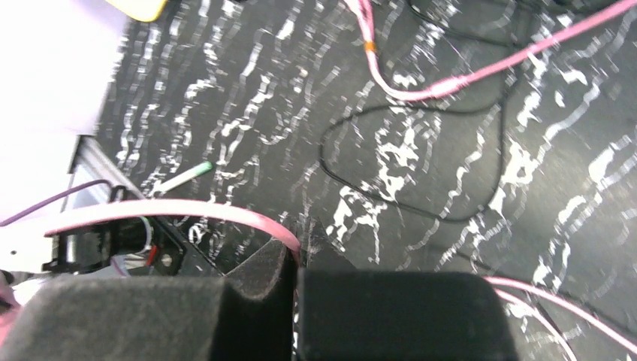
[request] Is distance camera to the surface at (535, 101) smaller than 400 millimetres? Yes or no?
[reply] yes
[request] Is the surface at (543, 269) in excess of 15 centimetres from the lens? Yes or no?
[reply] yes
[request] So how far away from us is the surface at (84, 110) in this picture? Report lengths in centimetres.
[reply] 66.7 centimetres
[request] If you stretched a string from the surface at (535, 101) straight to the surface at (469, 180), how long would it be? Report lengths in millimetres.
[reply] 89 millimetres
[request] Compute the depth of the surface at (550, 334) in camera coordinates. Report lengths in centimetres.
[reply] 27.6 centimetres
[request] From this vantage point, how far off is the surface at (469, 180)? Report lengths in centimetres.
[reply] 31.3 centimetres
